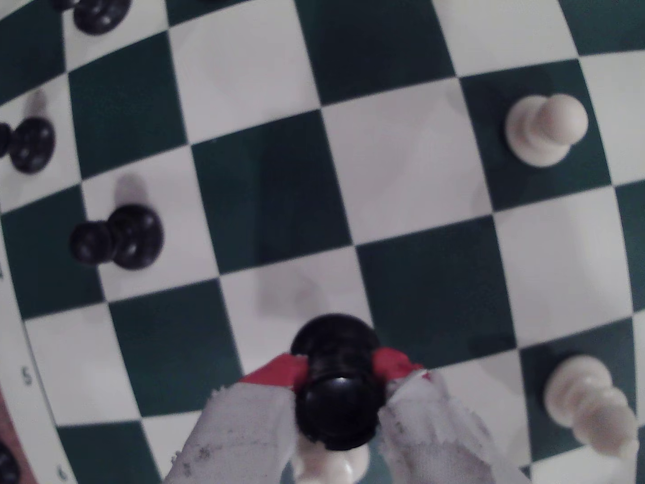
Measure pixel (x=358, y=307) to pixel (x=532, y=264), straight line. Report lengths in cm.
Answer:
It comes to 4.8cm.
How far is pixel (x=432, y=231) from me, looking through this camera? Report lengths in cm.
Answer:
The camera is 14.1cm from pixel (x=432, y=231).
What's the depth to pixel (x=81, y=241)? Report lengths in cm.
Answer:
Roughly 12.1cm.
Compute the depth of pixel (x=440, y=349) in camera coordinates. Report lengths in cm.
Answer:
About 14.2cm.
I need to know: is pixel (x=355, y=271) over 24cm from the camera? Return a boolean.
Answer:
False
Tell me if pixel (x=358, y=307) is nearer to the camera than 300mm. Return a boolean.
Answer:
True
